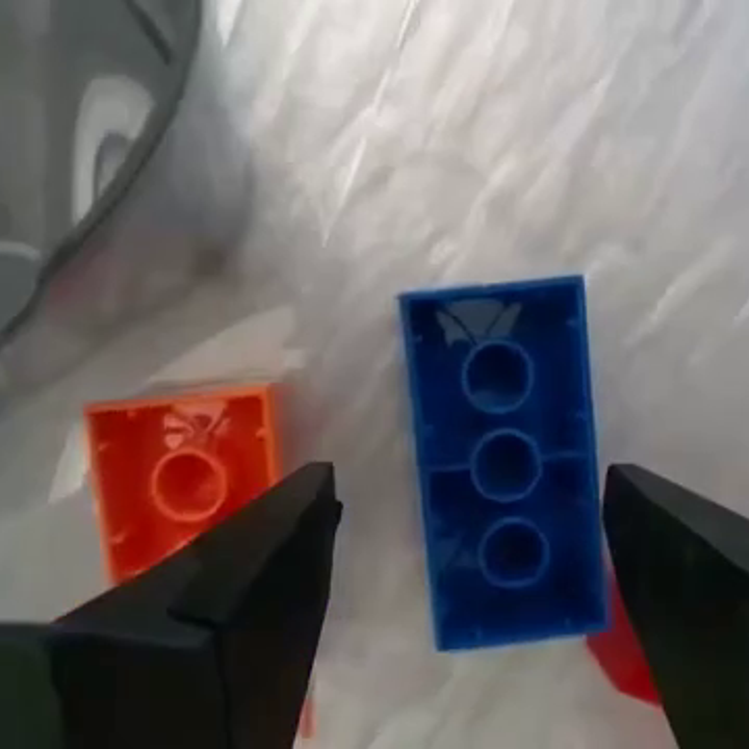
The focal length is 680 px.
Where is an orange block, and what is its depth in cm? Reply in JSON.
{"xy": [186, 458], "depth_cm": 12.8}
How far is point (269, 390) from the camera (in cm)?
13.1
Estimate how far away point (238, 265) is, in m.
0.135
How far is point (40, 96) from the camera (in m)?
0.130
